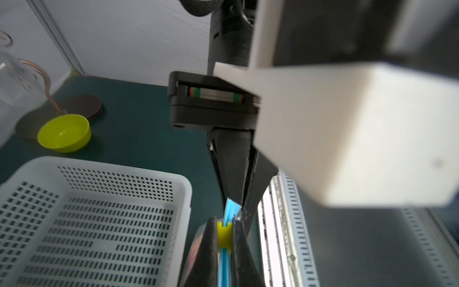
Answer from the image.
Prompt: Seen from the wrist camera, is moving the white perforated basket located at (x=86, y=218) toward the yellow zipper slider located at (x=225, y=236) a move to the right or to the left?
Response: right

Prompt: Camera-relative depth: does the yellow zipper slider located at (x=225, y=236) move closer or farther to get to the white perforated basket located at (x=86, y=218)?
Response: farther

